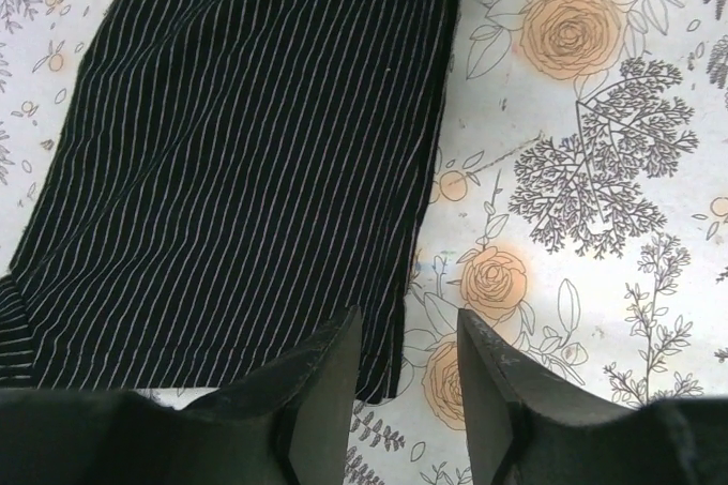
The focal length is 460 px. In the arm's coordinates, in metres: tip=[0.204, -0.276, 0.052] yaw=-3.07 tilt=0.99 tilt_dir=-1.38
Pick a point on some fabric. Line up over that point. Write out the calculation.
Fabric: pixel (223, 225)
Going straight down, the gripper lands at: (425, 317)
Gap right in the image: about -0.089 m
Gap up in the image: about 0.039 m
Image right, in the arm's axes = (cos(yaw), sin(yaw)) = (cos(-3.07), sin(-3.07)) = (-0.997, -0.072)
Image up, in the arm's axes = (-sin(yaw), cos(yaw)) = (0.072, -0.997)
Move = gap right * image right + gap up * image up = -0.089 * (-0.997, -0.072) + 0.039 * (0.072, -0.997) = (0.092, -0.032) m
Goal = tip + move = (0.204, -0.276) + (0.092, -0.032) = (0.296, -0.308) m
Distance to move = sqrt(0.092^2 + (-0.032)^2) = 0.097 m
Lined up already (within 0.02 m)? 0.097 >= 0.02, so no
